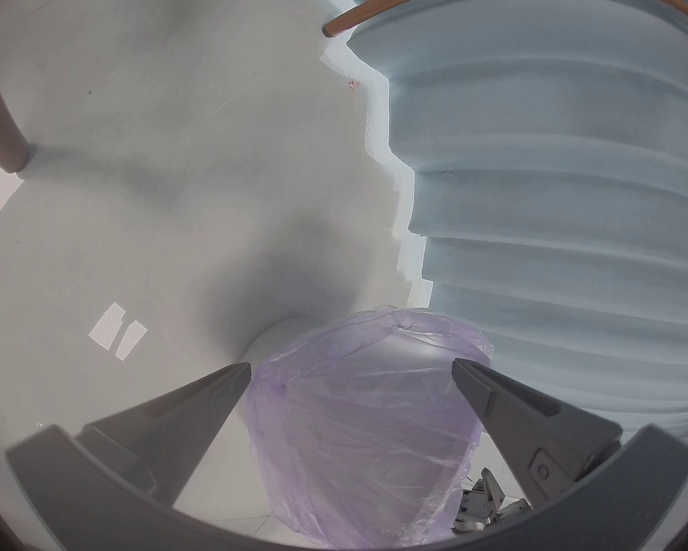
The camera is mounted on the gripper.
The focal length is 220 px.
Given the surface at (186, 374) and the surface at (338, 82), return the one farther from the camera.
surface at (338, 82)
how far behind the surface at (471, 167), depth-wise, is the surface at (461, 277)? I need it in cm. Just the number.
15.0
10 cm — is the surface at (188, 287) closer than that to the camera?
no
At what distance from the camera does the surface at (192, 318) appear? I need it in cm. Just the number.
19.1
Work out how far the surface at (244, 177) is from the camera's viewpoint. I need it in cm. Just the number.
20.4
